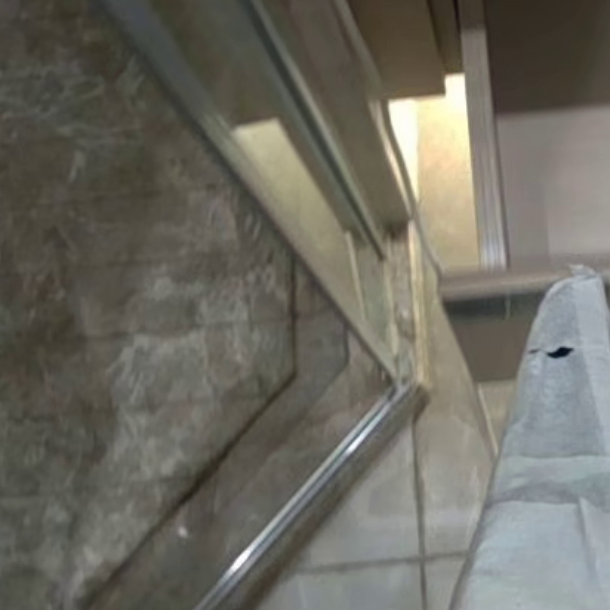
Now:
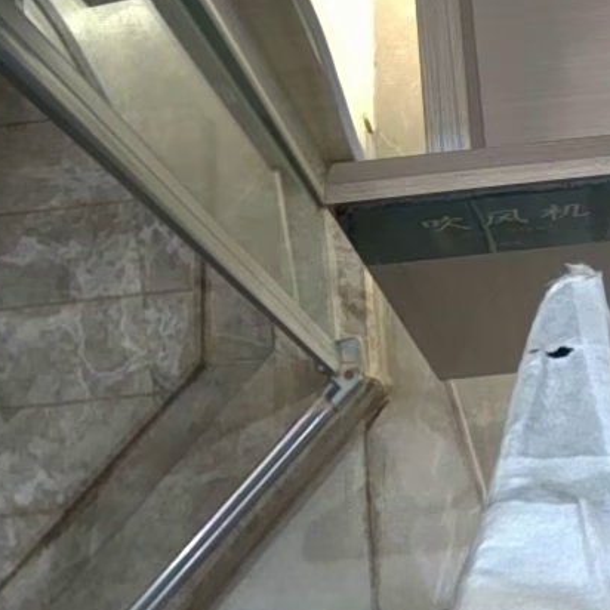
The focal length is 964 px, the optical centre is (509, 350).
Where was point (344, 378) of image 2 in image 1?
[400, 383]
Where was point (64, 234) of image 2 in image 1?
[190, 276]
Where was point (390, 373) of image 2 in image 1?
[431, 380]
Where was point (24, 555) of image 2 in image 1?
[168, 511]
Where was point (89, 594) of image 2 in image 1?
[218, 538]
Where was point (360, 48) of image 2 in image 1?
[405, 135]
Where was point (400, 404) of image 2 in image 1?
[438, 403]
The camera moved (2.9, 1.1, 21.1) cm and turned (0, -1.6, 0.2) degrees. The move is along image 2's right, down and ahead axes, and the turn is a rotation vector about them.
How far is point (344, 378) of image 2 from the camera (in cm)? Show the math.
Match in image 1: (400, 383)
Lens distortion: small
With the camera's turn undone = (400, 383) rotated by (0, 1.6, -0.2) degrees = (427, 383)
Shift in x = 427 - 344 = 83 px
Pixels from centre = 427 - 509 = -82 px
Depth = (focal length * move right - pixels from centre * move ahead) / shift = (964 * 2.9 - (-82) * 21.1) / 83 = (2795.6 - (-1730.2)) / 83 = 4525.8 / 83 = 54.5 cm
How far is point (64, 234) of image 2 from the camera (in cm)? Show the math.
Match in image 1: (190, 276)
Lens distortion: small
With the camera's turn undone = (190, 276) rotated by (0, 1.6, -0.2) degrees = (219, 278)
Shift in x = 219 - 64 = 155 px
Pixels from centre = 219 - 509 = -290 px
Depth = (focal length * move right - pixels from centre * move ahead) / shift = (964 * 2.9 - (-290) * 21.1) / 155 = (2795.6 - (-6119)) / 155 = 8914.6 / 155 = 57.5 cm
